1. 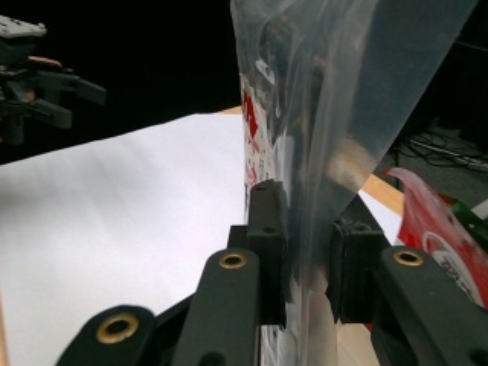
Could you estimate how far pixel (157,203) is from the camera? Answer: Approx. 526 millimetres.
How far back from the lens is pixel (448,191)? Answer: Approx. 1567 millimetres.
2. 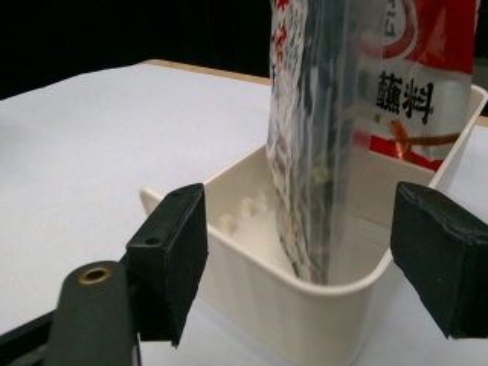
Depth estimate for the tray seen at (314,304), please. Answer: Approx. 130 millimetres.
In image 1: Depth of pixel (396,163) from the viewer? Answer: Approx. 1751 millimetres.
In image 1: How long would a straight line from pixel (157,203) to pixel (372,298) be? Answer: Approx. 477 millimetres.
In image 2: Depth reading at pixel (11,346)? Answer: Approx. 62 millimetres.
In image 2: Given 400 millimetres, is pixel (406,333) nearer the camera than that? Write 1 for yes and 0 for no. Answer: 1
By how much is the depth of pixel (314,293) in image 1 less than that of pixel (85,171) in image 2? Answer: 288 millimetres.
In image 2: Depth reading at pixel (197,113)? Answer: Approx. 477 millimetres.
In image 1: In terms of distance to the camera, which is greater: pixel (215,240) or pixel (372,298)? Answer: Pixel (215,240).
